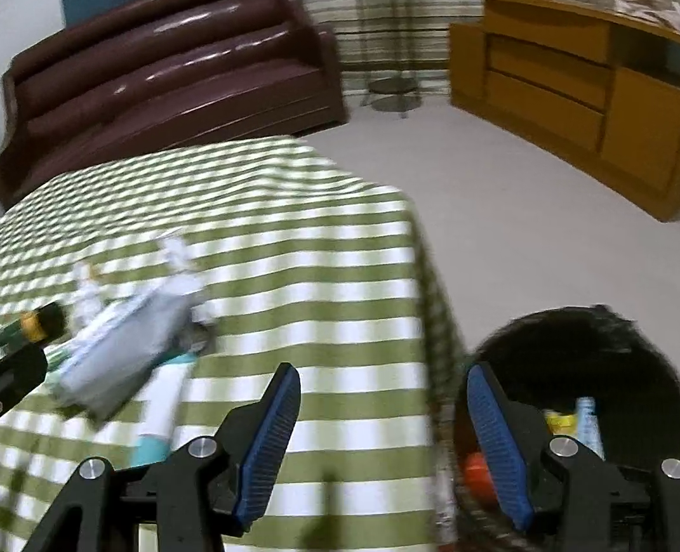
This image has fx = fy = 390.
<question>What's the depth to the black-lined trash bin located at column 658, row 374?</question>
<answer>~9.3 inches</answer>
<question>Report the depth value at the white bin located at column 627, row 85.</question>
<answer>I can't tell, because I don't see any white bin.</answer>
